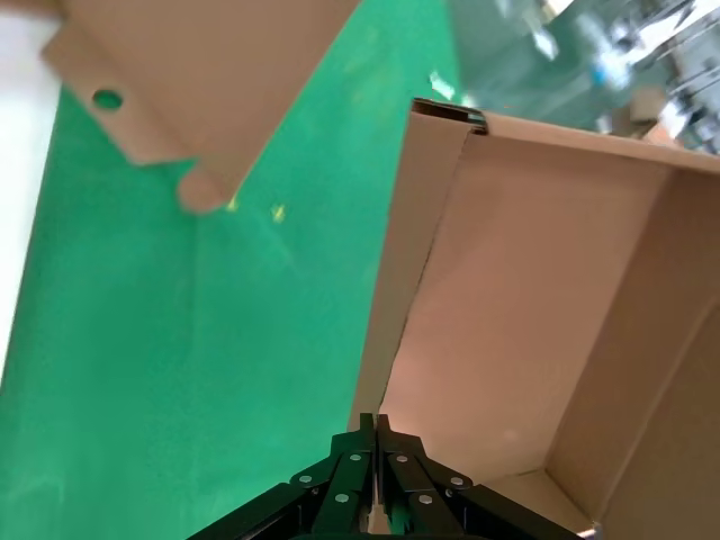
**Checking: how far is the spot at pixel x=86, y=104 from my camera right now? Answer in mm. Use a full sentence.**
The camera sees the spot at pixel x=86, y=104 at a depth of 398 millimeters.

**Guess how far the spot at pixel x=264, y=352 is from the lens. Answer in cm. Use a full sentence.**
The camera is separated from the spot at pixel x=264, y=352 by 41.8 centimeters.

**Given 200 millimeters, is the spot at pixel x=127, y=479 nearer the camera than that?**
no

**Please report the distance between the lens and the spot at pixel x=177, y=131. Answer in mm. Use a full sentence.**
Looking through the camera, the spot at pixel x=177, y=131 is about 429 millimeters away.

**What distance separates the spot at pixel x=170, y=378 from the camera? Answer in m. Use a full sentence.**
The z-distance from the camera to the spot at pixel x=170, y=378 is 0.360 meters.

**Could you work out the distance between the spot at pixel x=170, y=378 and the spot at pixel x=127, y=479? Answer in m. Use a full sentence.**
The distance of the spot at pixel x=170, y=378 from the spot at pixel x=127, y=479 is about 0.078 meters.

